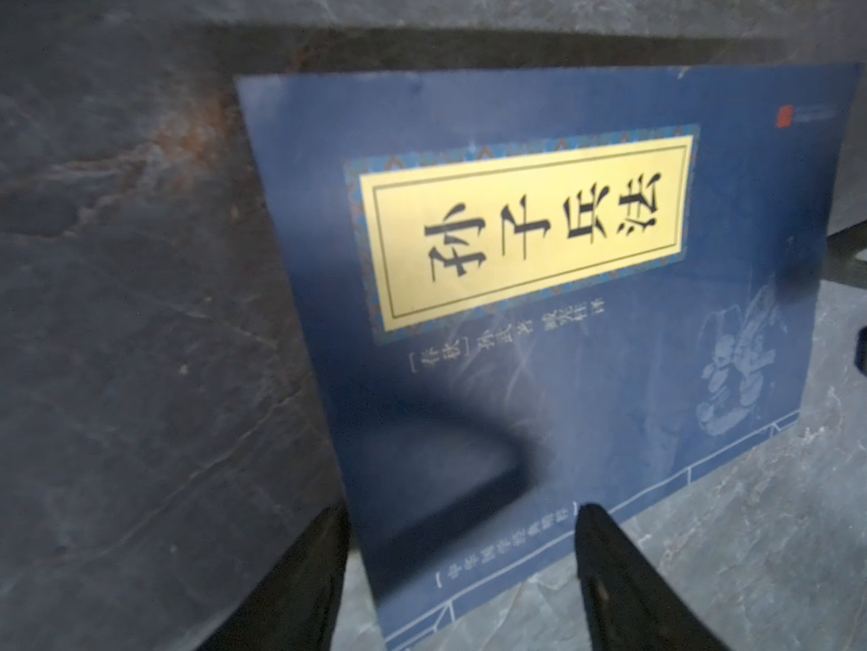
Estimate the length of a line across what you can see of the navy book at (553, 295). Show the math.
True span ≈ 12.7 cm
Edges: (548, 69), (560, 557)
Span in the image = √((560 - 548)² + (557 - 69)²) = 488 px
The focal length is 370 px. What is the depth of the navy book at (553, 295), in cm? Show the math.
Distance from the camera = focal length × true span / span in the image = 370 × 12.7 / 488 = 9.6 cm
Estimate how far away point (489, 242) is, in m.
0.083
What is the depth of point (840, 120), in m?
0.123
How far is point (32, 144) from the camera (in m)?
0.067
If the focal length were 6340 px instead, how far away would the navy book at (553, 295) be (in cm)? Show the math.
Distance from the camera = focal length × true span / span in the image = 6340 × 12.7 / 488 = 165.0 cm
